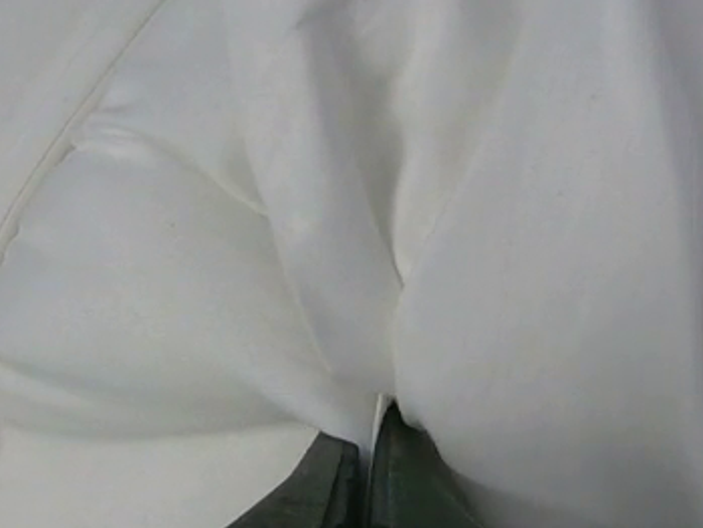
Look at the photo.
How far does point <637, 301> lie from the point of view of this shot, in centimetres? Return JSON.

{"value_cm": 11.7}

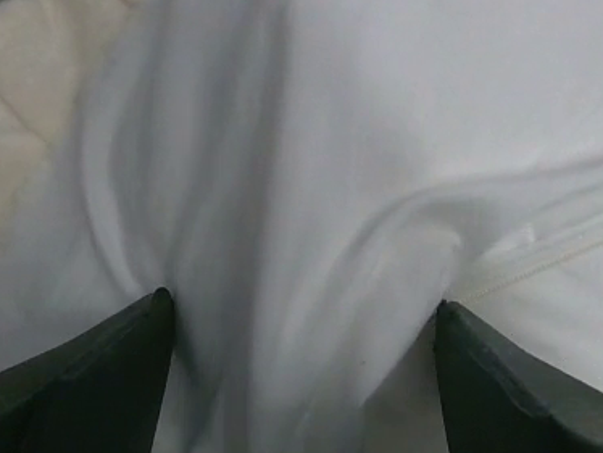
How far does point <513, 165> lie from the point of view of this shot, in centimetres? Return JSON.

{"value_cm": 14.7}

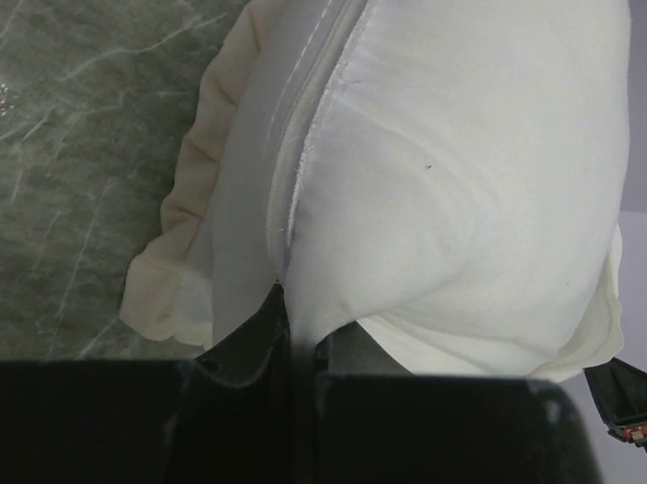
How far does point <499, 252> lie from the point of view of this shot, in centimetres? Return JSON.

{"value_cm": 15.7}

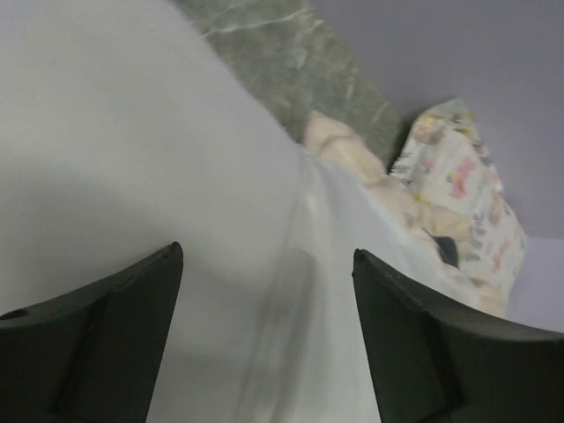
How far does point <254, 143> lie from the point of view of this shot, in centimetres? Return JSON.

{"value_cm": 18.9}

